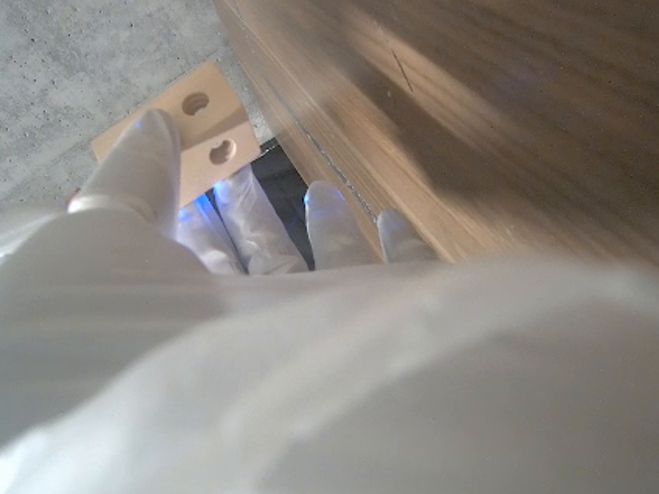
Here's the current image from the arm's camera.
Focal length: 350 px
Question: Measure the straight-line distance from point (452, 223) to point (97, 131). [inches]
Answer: around 29.6 in

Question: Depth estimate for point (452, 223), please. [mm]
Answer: around 222 mm

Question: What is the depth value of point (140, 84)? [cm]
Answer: around 65.8 cm

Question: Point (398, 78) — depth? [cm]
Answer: around 18.9 cm

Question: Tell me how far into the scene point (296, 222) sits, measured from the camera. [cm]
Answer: around 72.5 cm

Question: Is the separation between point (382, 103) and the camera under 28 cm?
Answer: yep

